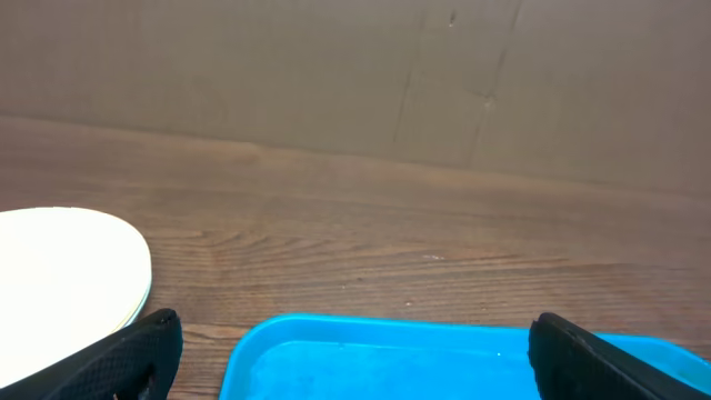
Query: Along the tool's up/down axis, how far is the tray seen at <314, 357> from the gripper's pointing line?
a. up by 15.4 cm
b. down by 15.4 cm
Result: b. down by 15.4 cm
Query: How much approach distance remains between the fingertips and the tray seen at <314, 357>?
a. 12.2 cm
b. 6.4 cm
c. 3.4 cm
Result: a. 12.2 cm
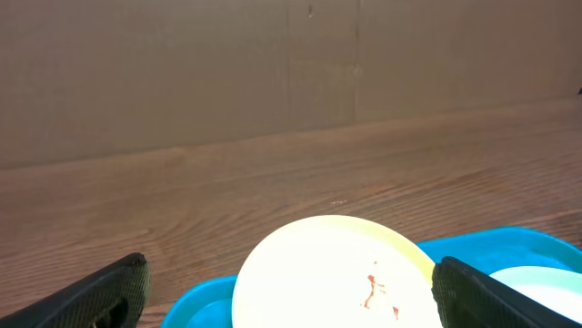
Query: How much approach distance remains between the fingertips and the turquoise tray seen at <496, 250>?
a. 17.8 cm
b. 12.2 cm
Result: a. 17.8 cm
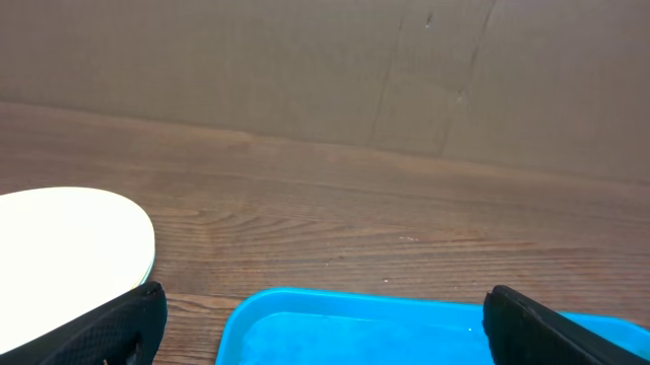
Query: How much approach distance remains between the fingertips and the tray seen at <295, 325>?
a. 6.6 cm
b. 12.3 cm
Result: b. 12.3 cm
